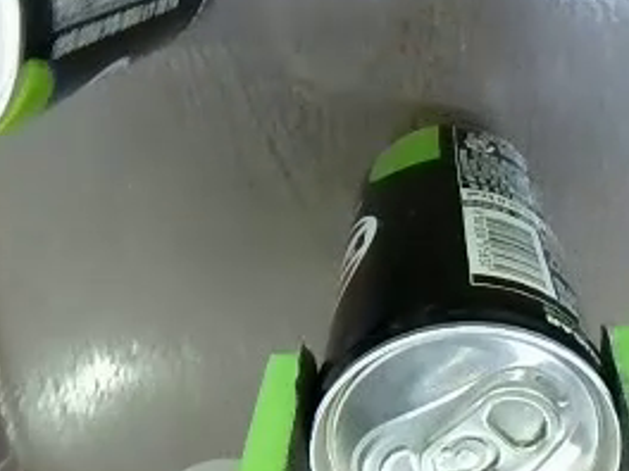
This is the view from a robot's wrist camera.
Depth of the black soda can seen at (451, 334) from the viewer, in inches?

4.7 in

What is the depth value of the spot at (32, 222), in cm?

28.4 cm

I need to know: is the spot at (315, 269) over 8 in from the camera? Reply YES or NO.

YES

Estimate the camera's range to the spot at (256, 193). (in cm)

26.7 cm

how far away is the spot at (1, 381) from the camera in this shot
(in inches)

12.4 in

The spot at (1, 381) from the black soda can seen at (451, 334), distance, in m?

0.245 m

